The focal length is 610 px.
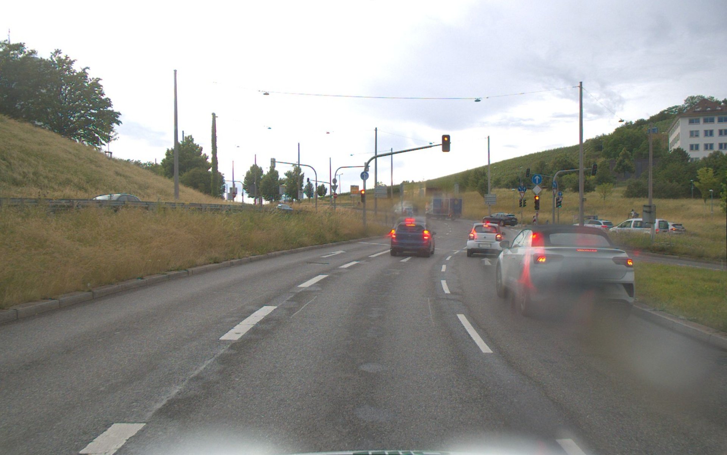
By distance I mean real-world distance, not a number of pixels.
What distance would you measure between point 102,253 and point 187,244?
4866 millimetres

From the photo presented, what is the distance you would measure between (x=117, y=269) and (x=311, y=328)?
233 inches

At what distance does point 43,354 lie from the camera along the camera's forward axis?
265 inches

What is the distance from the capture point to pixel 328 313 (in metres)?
9.93

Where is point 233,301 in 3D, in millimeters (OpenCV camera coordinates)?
(-2502, 1359, 11243)

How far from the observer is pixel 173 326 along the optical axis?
8558 millimetres

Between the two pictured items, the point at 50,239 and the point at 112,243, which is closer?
the point at 50,239

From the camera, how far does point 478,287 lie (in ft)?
47.1

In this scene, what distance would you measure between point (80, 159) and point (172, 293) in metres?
44.2

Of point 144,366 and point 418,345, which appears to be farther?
point 418,345

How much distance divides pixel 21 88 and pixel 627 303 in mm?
65529

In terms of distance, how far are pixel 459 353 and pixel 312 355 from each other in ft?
5.66

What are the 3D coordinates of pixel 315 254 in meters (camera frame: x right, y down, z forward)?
(-2.21, 1.22, 25.37)

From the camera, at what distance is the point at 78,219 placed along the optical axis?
16.2m

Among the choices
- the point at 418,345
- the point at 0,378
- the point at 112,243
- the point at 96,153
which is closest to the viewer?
the point at 0,378

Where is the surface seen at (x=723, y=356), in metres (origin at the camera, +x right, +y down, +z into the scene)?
(4.33, 1.55, 7.48)

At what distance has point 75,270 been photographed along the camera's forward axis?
10622mm

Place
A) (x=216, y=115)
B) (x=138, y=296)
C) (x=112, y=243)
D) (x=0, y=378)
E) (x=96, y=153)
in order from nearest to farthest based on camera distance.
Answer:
(x=0, y=378) → (x=138, y=296) → (x=112, y=243) → (x=96, y=153) → (x=216, y=115)

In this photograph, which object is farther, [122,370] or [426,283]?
[426,283]

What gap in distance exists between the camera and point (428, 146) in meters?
40.6

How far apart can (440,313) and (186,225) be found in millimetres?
11947

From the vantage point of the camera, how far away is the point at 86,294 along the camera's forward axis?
35.1ft

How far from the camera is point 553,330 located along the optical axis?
8949 millimetres
